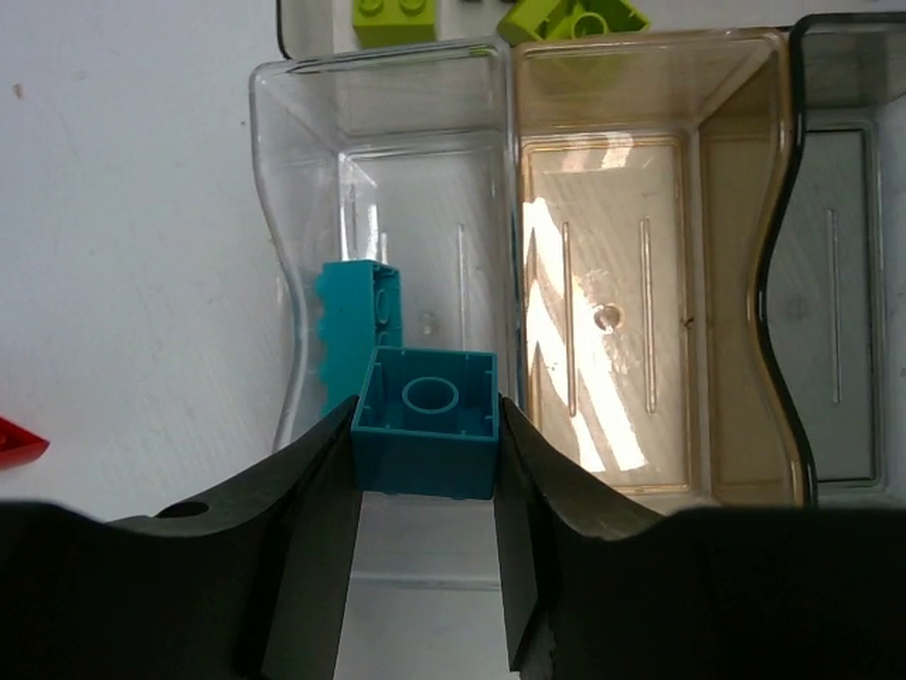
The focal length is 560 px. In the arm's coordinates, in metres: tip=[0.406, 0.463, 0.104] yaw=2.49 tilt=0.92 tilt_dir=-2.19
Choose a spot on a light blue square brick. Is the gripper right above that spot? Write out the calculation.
Light blue square brick: at (423, 403)
Where the gripper would land: (430, 410)
Error right in the picture ≈ -0.001 m
Error up in the picture ≈ 0.003 m
Picture right, in the arm's axes = (cos(yaw), sin(yaw)) = (cos(2.49), sin(2.49)) = (-0.795, 0.606)
Picture up, in the arm's axes = (-sin(yaw), cos(yaw)) = (-0.606, -0.795)
Move = error right × picture right + error up × picture up = -0.001 × (-0.795, 0.606) + 0.003 × (-0.606, -0.795) = (-0.001, -0.003) m
New position = tip + move = (0.406, 0.463) + (-0.001, -0.003) = (0.405, 0.460) m
Distance to move = √((-0.001)² + (-0.003)²) = 0.003 m
Lined up (within 0.02 m)? 0.003 < 0.02, so yes
